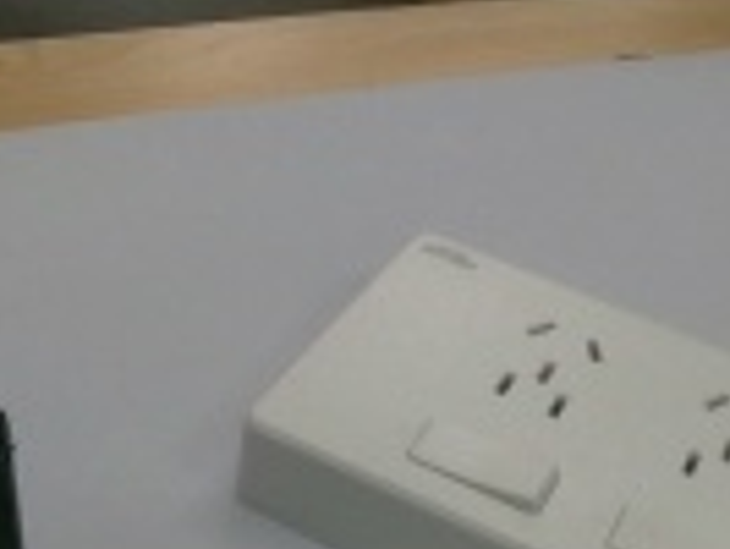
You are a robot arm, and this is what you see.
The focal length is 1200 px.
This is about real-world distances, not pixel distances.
**Question:** Next, the distance between the point at [337, 524] and the point at [628, 403].
**Answer:** 0.071 m

**Question:** How far is it from the point at [397, 118] over to the point at [496, 194]?
**Answer:** 0.051 m

**Question:** Along the viewing direction, how far away is the point at [568, 469]?
**Answer:** 0.245 m

**Question:** how far away is the point at [337, 524] from the camera in this shot
**Answer:** 0.247 m

**Question:** How far into the scene is the point at [496, 194], counting from the camera?
**Answer:** 0.373 m

**Question:** How much farther from the viewer is the point at [397, 118] than the point at [628, 403]?
**Answer:** 0.141 m

**Question:** What is the distance between the camera and the point at [601, 178]?
**Answer:** 0.389 m

**Question:** From where this photo was taken, how far away is the point at [310, 447]?
**Answer:** 0.242 m

